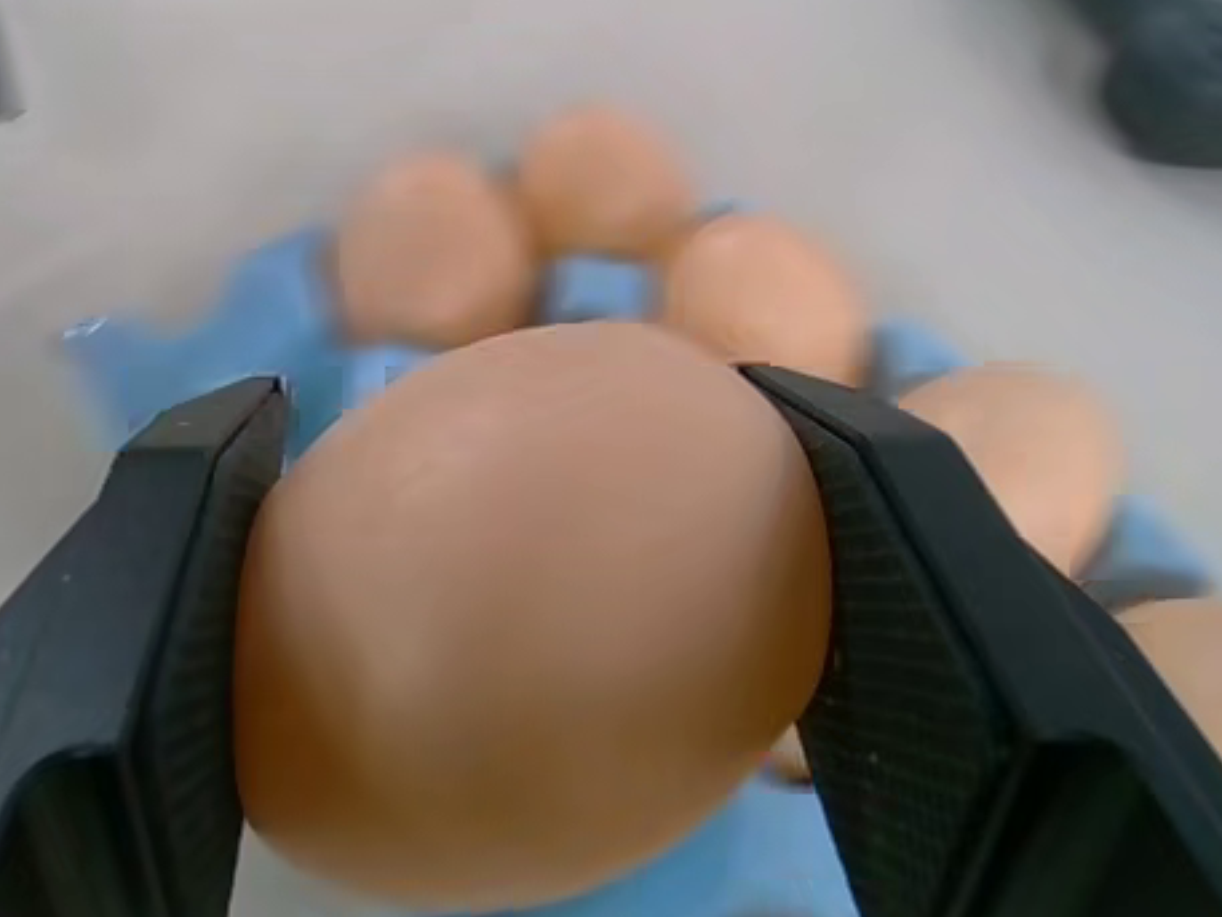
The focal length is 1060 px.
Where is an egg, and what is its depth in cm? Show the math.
Location: (533, 597)
Edge pixels: (239, 616), (827, 616)
Apparent span = 827 − 239 = 588 px
Actual span ≈ 4.3 cm
Distance = focal length × actual span / apparent span = 1060 × 4.3 / 588 = 7.8 cm
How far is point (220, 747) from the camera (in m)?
0.070
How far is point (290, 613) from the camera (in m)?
0.073
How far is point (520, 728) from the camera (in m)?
0.070
